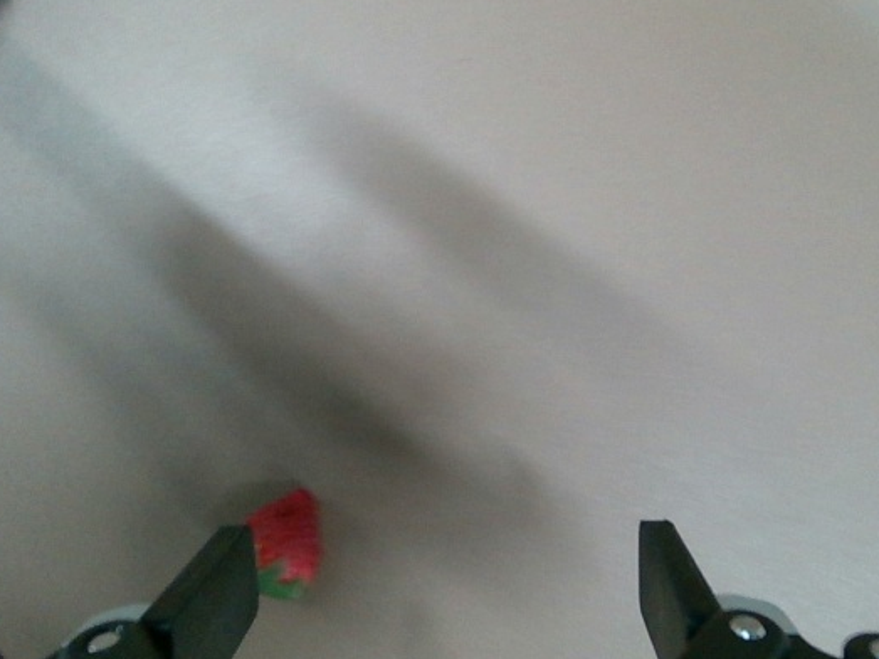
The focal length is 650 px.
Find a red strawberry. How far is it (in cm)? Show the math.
Location: (288, 538)
Endpoints: (280, 499), (298, 593)
Size in pixels = sqrt((298 - 280)^2 + (593 - 499)^2) = 96 px
Actual size ≈ 3.3 cm
Distance = focal length * actual size / size in pixels = 650 * 3.3 / 96 = 22.3 cm
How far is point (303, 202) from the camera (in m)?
0.270
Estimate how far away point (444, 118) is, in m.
0.275
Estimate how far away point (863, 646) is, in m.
0.098
